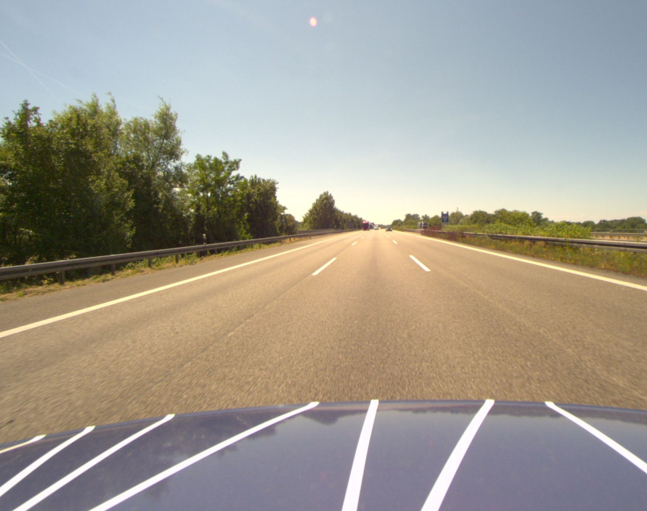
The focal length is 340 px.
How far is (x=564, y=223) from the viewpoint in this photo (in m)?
14.2

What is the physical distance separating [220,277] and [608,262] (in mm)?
13460

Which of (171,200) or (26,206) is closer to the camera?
(26,206)

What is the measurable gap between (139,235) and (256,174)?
19761 millimetres

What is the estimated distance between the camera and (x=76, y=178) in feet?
52.2

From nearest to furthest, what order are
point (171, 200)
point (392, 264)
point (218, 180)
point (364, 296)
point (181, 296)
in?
point (364, 296) → point (181, 296) → point (392, 264) → point (171, 200) → point (218, 180)

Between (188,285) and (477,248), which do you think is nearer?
(188,285)

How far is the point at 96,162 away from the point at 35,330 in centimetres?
1076

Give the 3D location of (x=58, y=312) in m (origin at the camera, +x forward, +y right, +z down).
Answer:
(8.60, -5.67, 1.19)

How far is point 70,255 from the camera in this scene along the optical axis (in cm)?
1783

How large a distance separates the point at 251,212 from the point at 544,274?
1291 inches

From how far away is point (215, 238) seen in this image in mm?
28935

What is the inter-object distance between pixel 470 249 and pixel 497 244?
1.57 m

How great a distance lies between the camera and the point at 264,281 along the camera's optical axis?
37.1 feet

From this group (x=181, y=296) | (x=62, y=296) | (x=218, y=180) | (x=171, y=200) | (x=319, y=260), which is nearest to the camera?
(x=181, y=296)

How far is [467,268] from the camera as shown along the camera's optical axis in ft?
38.3

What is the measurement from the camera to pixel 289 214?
2057 inches

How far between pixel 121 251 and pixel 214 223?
11315mm

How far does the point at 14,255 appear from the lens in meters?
17.0

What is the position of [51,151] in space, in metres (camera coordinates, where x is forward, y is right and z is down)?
(14.40, -10.07, -4.00)

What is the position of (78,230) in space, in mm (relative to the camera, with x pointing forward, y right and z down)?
(15946, -9969, -1135)

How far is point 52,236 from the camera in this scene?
15.6 meters

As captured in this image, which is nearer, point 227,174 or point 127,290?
point 127,290
